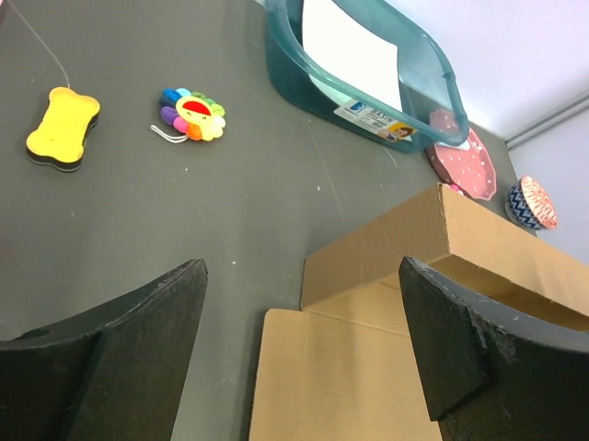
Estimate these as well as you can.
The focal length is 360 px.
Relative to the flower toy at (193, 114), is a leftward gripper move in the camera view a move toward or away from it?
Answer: Toward.
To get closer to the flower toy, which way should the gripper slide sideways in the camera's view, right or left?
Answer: Left.
